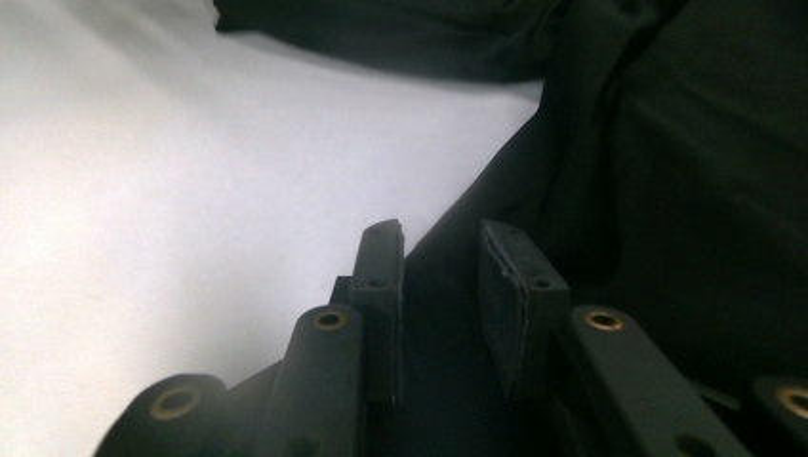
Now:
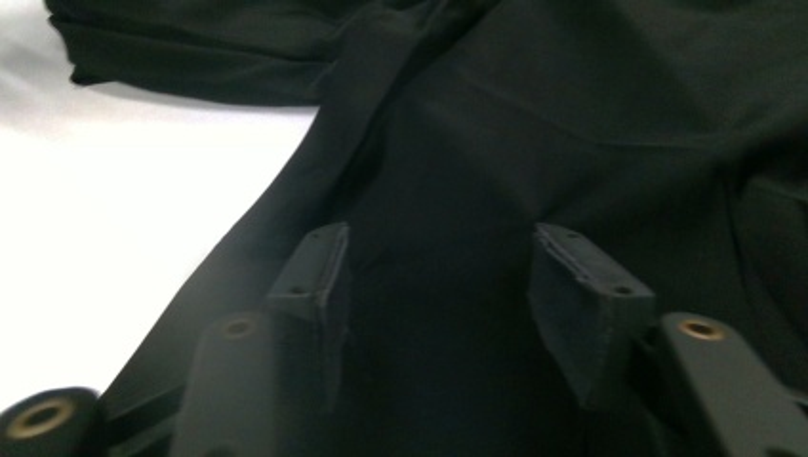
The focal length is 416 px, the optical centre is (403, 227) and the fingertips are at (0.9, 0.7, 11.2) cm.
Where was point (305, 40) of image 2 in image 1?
[482, 9]
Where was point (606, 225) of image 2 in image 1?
out of view
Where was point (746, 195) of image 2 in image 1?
out of view
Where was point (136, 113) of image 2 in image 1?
[280, 71]
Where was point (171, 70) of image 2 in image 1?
[323, 28]
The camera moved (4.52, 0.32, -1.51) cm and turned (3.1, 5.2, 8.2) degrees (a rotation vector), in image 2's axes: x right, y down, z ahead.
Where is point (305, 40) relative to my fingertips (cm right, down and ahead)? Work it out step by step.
Match in image 1: (482, 9)
Lens distortion: small
Without the rotation = (482, 9) rotated by (-3.1, -5.2, -8.2) degrees = (413, 33)
Shift in x = 413 - 305 = 108 px
Pixels from centre = 413 - 403 = 10 px
Depth = (focal length * move right - pixels from centre * move ahead) / shift = (416 * 4.52 - 10 * (-1.51)) / 108 = (1880.32 - (-15.1)) / 108 = 1895.42 / 108 = 17.6 cm
Right of the camera = (x - centre x) * depth / focal length = (305 - 403) * 17.6 / 416 = -4.1 cm
Down from the camera = (y - centre y) * depth / focal length = (40 - 227) * 17.6 / 416 = -7.9 cm
Offset = (right, down, depth) - fingertips = (-4.1, -7.9, 17.6) - (0.9, 0.7, 11.2) = (-5.0, -8.6, 6.4) cm
Would closing now pinch that exact spot? no
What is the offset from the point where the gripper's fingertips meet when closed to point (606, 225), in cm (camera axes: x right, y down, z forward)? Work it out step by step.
Match in image 1: out of view, so can't triangulate
Depth ~ 13.0 cm
Right of the camera = (x - centre x) * depth / focal length = (606 - 403) * 13.0 / 416 = 6.3 cm
Down from the camera = (y - centre y) * depth / focal length = (225 - 227) * 13.0 / 416 = -0.1 cm
Offset = (right, down, depth) - fingertips = (6.3, -0.1, 13.0) - (0.9, 0.7, 11.2) = (5.4, -0.8, 1.8) cm
Would closing now pinch that exact spot? no
